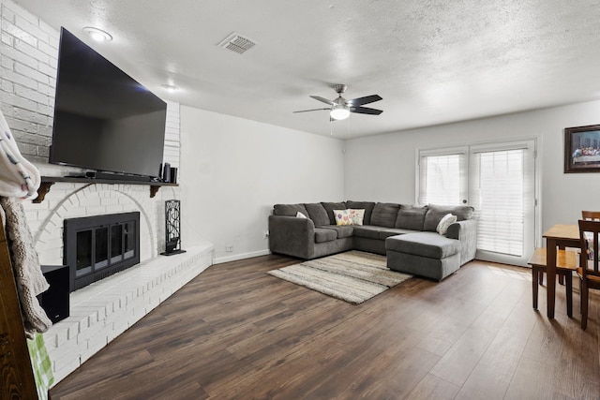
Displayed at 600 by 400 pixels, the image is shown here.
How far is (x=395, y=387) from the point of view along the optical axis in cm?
169

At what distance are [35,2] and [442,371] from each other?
3643 millimetres

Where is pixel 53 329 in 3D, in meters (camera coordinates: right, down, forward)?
(-1.52, 0.80, 1.75)

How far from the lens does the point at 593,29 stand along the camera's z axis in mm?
2188

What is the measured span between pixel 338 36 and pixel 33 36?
228 centimetres

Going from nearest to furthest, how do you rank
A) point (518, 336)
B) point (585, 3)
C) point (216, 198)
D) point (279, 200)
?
point (585, 3) < point (518, 336) < point (216, 198) < point (279, 200)

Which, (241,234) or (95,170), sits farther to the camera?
(241,234)

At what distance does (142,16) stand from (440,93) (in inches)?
131

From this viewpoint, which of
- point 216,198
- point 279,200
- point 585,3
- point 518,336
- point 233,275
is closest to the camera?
point 585,3

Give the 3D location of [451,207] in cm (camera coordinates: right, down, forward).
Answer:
(262, 13, 490)

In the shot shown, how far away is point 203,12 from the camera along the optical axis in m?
2.01

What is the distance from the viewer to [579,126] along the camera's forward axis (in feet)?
13.0

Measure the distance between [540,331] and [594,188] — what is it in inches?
111

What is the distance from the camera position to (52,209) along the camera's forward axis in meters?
2.22

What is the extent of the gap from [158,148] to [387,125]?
156 inches

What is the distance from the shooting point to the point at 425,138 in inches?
219

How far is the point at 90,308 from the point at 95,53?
1.92 metres

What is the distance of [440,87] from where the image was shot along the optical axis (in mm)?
3420

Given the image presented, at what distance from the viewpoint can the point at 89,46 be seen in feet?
7.54

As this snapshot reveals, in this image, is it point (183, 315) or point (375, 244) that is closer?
point (183, 315)

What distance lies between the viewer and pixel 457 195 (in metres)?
5.17

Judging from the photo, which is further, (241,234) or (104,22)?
(241,234)

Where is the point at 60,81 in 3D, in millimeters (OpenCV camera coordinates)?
(-1622, -806, 1918)
